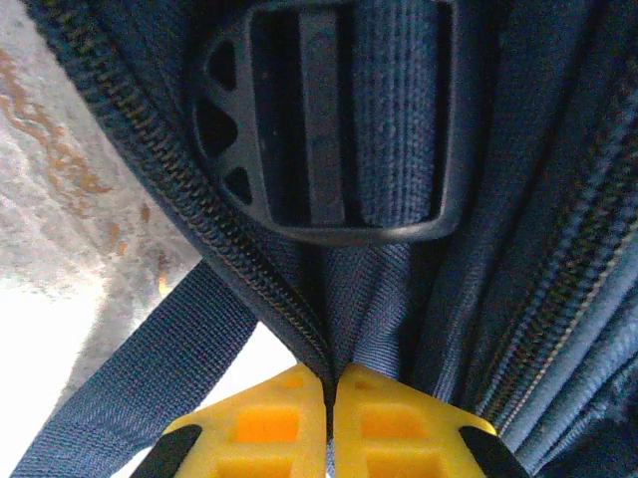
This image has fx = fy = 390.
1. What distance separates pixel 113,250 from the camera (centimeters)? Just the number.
9.6
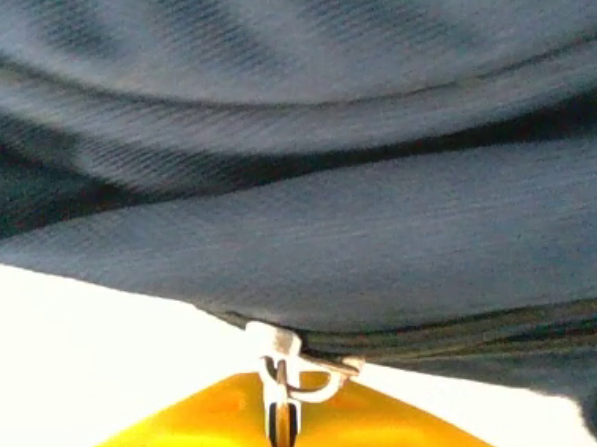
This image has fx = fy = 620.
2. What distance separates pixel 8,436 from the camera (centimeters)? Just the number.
17.1
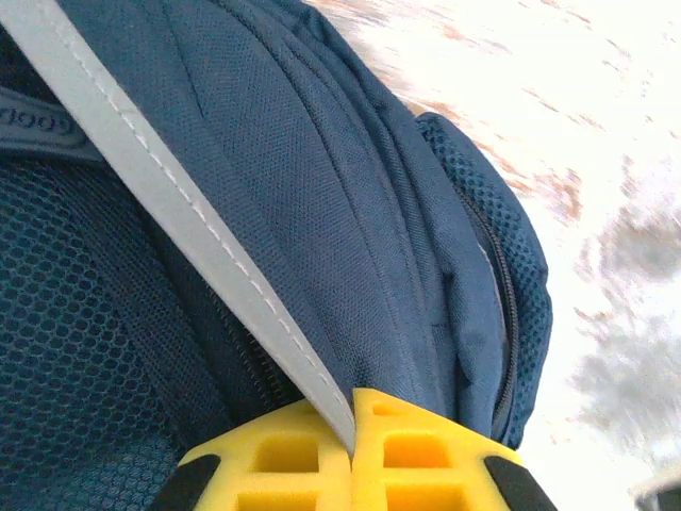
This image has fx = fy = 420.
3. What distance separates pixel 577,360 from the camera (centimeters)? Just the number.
27.7
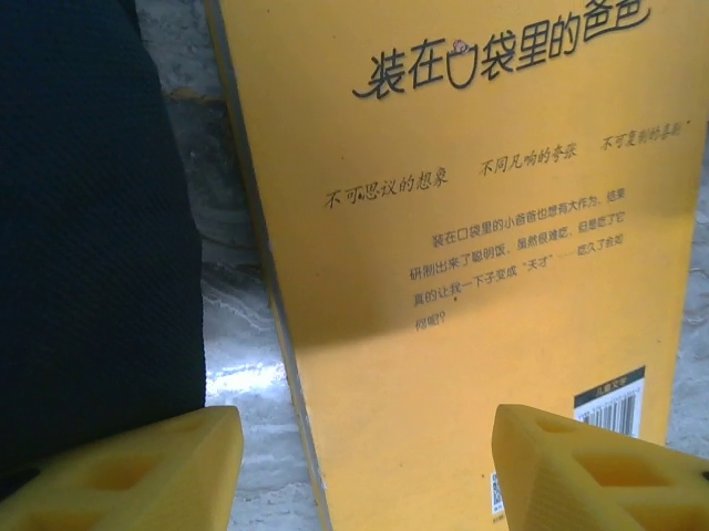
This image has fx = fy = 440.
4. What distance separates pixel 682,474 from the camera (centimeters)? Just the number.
6.3
